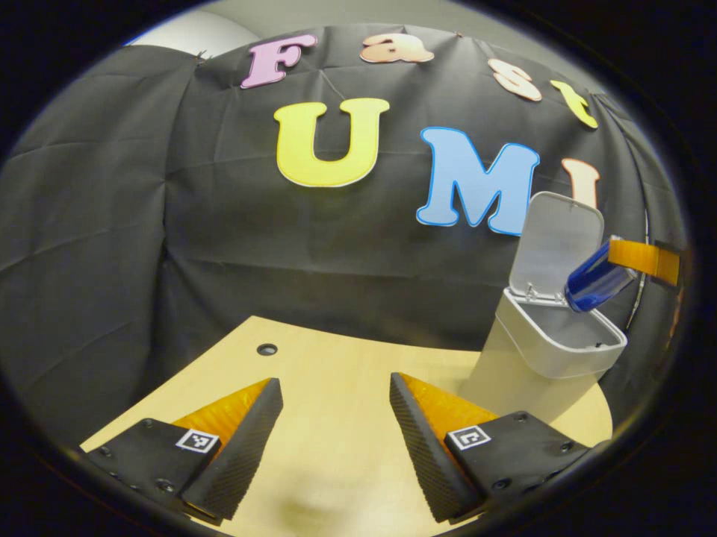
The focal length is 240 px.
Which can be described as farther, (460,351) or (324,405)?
(460,351)

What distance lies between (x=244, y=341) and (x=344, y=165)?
0.633 meters

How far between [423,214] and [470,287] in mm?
268

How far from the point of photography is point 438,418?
8.6cm

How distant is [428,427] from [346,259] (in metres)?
0.613

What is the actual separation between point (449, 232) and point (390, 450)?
1.967ft

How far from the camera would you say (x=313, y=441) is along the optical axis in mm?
305

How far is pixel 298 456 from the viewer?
0.870ft

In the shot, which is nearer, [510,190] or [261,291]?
[510,190]

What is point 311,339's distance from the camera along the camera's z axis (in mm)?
647

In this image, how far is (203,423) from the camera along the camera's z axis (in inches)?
2.65

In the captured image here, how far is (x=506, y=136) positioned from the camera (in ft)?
1.684

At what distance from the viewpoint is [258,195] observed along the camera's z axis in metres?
0.653

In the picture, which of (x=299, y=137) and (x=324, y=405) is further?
(x=299, y=137)

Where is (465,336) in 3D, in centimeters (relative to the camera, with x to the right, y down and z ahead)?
(33.5, 23.2, 65.9)

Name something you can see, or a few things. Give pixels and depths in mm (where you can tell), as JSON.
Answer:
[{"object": "can", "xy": [594, 283]}, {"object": "bin", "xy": [553, 347]}, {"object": "bare wooden desk", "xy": [318, 373], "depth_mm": 505}]

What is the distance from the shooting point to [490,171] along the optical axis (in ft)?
1.839

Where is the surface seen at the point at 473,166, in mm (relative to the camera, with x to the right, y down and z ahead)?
(332, -326, 564)
